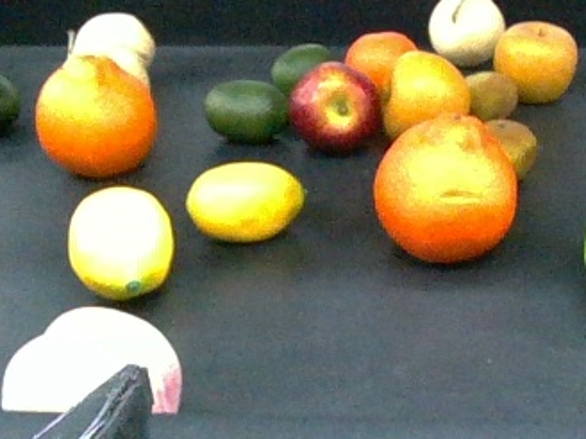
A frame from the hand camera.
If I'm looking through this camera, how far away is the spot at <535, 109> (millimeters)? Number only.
715

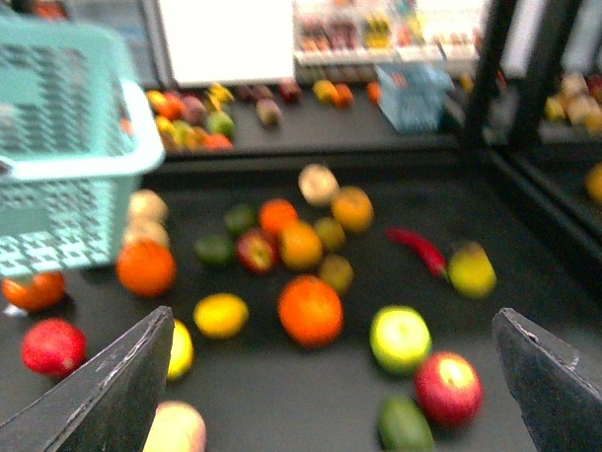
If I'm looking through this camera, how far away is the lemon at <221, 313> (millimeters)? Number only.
612

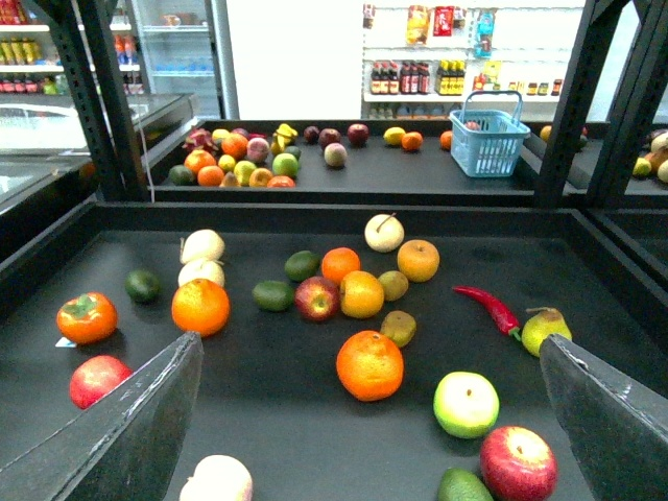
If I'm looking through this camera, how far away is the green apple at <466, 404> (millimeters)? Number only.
540

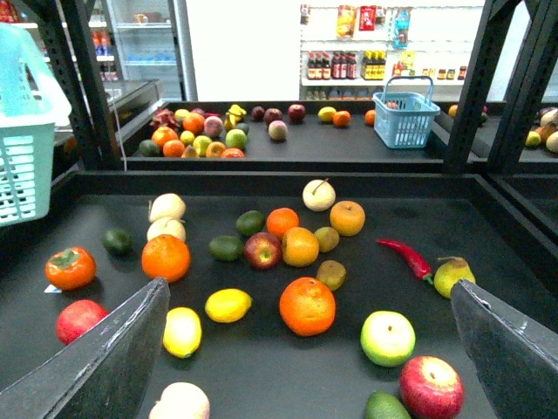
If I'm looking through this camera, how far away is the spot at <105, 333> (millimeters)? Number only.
75

